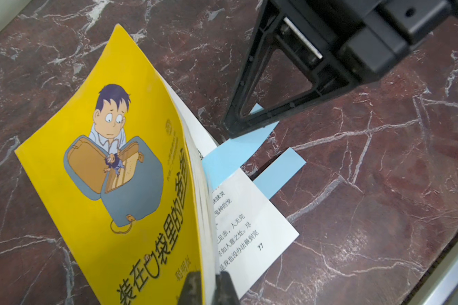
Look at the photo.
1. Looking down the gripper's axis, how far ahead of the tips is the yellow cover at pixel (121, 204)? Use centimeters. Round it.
8 cm.
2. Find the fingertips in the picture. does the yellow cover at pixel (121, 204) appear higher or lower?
Higher.
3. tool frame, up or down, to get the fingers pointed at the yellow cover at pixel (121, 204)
Down.
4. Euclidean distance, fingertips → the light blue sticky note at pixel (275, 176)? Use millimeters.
131 mm.
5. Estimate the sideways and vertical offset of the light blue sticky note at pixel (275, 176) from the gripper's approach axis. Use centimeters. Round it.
6 cm right and 3 cm down.
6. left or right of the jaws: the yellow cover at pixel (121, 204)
Left.
